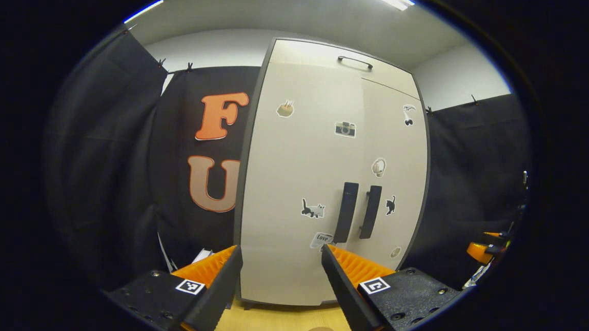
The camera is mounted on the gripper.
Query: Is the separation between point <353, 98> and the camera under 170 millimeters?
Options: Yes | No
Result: No
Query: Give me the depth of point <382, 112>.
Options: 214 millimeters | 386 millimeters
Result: 386 millimeters
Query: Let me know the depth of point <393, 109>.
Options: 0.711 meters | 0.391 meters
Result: 0.391 meters
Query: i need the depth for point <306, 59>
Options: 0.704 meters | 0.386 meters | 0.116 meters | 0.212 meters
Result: 0.386 meters
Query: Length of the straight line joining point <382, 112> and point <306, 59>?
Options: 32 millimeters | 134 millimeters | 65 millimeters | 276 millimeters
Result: 276 millimeters
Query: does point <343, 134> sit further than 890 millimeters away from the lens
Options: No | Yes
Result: No
